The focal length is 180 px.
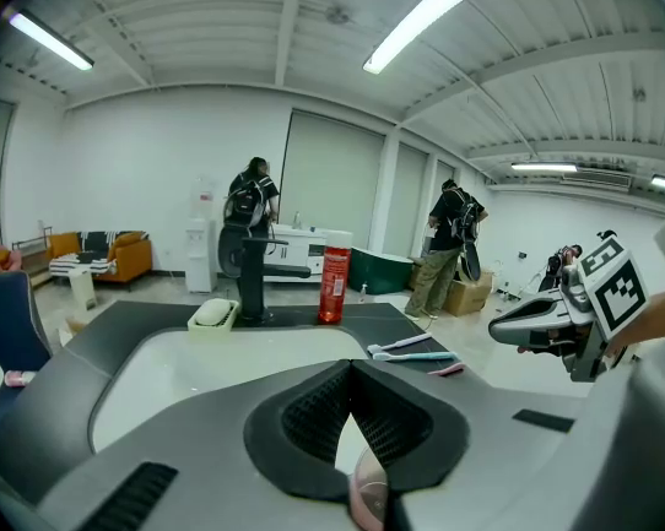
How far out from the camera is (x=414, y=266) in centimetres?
288.0

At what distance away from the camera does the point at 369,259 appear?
7.963 feet

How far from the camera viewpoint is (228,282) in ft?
7.773

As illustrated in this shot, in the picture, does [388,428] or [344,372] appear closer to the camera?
[388,428]

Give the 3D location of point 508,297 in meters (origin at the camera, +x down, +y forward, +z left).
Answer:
(0.662, 2.899, -3.681)

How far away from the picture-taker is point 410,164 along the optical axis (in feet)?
9.865

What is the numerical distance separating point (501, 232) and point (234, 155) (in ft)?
17.992

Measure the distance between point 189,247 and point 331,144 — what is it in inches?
94.69

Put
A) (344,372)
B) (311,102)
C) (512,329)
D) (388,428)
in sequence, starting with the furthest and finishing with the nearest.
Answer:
(311,102), (512,329), (344,372), (388,428)

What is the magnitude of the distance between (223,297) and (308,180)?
196.4 centimetres

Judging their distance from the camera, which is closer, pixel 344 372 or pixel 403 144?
pixel 344 372

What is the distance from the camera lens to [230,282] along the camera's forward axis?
2374 mm

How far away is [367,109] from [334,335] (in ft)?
10.324

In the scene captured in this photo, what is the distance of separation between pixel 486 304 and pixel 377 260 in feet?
7.370

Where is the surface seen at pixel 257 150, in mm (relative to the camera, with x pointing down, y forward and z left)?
(-1568, 2238, 1047)

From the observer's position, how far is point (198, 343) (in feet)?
1.028

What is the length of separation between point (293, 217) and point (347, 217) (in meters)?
0.873

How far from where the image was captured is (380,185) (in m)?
2.895

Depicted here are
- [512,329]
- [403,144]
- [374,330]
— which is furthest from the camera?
[403,144]

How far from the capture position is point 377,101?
222.2 centimetres

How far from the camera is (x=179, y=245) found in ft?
7.267

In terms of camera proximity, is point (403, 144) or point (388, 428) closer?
point (388, 428)

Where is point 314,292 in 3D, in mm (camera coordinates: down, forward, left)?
(361, 2464, 240)
